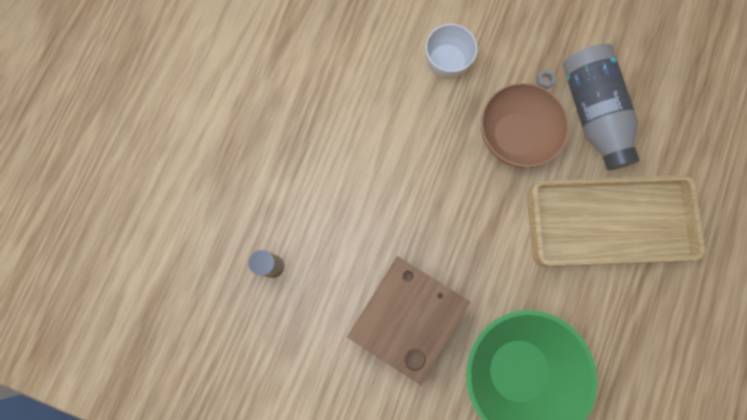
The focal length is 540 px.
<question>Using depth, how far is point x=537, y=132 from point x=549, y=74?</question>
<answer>6.2 centimeters</answer>
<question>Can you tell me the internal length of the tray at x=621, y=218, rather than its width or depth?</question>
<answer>14.5 centimeters</answer>
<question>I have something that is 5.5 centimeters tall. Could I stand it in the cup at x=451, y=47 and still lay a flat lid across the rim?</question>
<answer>no</answer>
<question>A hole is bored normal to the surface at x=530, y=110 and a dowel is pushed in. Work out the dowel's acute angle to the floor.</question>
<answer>46 deg</answer>
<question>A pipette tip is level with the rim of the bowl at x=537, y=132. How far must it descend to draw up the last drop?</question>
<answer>3.1 centimeters</answer>
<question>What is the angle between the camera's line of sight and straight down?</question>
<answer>9 deg</answer>
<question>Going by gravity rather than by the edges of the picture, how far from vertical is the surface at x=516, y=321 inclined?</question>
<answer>33 deg</answer>
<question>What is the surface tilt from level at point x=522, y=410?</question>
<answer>56 deg</answer>
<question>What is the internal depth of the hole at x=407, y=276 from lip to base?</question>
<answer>1.5 centimeters</answer>
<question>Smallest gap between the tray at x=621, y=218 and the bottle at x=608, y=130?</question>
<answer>0.8 centimeters</answer>
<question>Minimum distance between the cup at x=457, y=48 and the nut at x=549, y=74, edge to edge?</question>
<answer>7.0 centimeters</answer>
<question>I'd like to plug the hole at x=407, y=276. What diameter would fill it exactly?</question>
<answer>0.9 centimeters</answer>
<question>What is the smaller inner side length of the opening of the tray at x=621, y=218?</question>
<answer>7.1 centimeters</answer>
